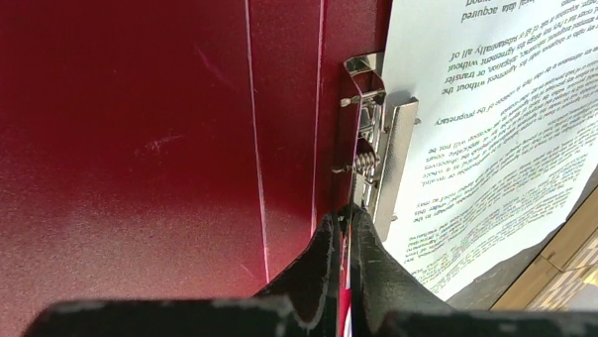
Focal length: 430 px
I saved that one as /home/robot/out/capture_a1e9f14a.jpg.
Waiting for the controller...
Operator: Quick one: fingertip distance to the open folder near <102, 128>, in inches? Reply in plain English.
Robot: About 3.4 inches.
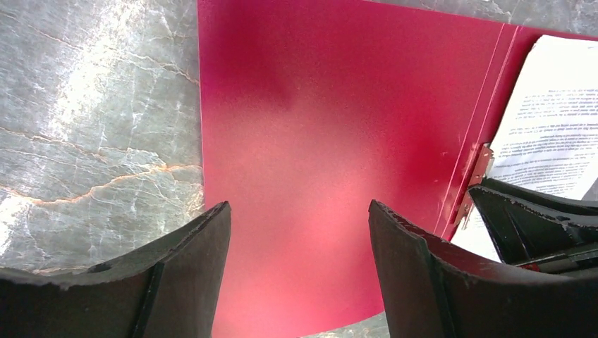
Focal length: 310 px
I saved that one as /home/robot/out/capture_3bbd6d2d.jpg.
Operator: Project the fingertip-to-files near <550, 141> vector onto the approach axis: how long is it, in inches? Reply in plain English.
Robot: 6.2 inches ahead.
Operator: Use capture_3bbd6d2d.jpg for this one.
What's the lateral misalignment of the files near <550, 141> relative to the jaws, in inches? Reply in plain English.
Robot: I'd say 10.9 inches to the right.
